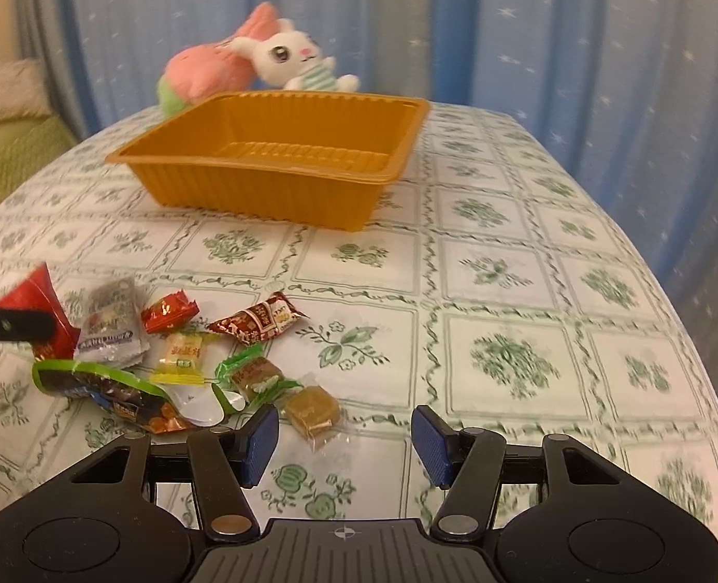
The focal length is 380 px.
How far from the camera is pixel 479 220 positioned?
12.86 inches

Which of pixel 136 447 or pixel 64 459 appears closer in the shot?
pixel 136 447

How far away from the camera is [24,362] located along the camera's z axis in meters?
0.189

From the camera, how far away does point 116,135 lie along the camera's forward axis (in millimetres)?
553

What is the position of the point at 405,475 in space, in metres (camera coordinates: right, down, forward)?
(0.021, 0.081, 0.157)

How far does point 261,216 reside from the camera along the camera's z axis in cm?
31.7

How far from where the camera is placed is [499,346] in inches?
8.51

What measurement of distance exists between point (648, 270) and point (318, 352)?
30.7 cm

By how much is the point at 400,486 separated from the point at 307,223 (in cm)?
21.7

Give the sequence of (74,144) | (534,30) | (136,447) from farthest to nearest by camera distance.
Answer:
(74,144) → (534,30) → (136,447)

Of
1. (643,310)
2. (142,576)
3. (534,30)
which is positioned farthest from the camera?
(534,30)

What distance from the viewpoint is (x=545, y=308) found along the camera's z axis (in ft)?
0.797

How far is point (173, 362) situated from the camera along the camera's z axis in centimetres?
18.6

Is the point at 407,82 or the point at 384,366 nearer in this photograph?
the point at 384,366

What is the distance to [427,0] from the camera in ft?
1.832

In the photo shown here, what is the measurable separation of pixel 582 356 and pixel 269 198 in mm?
250

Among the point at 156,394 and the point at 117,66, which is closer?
the point at 156,394

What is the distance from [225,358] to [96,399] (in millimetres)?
77

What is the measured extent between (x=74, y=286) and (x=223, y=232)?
0.442ft

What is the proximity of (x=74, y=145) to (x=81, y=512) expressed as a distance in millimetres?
1562

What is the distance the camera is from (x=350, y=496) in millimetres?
148

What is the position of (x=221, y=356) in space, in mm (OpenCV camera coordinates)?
(-76, 36, 205)

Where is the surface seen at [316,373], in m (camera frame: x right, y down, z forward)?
(-0.022, 0.043, 0.199)
